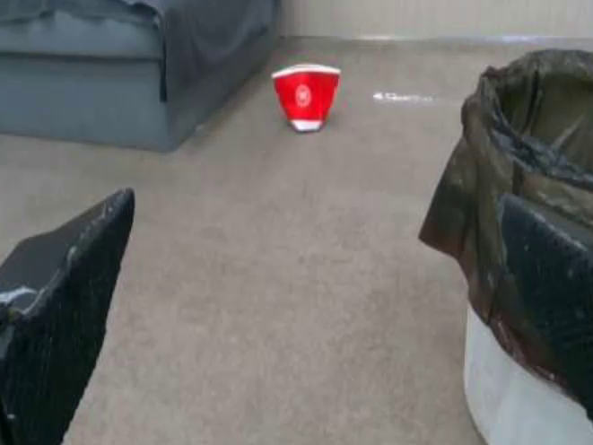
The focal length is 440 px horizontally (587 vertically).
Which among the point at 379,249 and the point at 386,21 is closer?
the point at 379,249

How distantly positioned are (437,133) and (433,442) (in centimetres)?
63.0

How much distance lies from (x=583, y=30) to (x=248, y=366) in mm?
1352

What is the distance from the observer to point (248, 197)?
77.2 cm

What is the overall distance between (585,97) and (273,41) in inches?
41.94

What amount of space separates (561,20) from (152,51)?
3.929 ft

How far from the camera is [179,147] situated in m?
0.933

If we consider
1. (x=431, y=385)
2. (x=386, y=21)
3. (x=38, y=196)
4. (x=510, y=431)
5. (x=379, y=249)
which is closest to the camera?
(x=510, y=431)

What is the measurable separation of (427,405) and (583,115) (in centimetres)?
27.3

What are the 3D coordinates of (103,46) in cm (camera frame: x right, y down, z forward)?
(-38.1, -26.2, 84.1)

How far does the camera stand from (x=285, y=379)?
1.565 feet

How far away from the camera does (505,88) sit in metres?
0.447

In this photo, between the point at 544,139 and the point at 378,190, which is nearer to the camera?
the point at 544,139

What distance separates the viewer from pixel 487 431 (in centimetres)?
42.3

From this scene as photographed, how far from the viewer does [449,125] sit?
98.0cm

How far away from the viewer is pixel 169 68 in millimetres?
831

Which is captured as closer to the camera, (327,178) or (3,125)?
(327,178)

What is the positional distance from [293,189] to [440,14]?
2.890 ft

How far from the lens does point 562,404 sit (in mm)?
359

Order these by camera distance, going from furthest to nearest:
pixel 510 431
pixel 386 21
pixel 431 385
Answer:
pixel 386 21 → pixel 431 385 → pixel 510 431

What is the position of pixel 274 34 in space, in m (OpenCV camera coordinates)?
(-0.068, -0.455, 1.410)

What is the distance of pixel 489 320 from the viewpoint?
40.6 centimetres

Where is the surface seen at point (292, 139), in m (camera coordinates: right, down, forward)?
(-0.007, -0.135, 0.956)
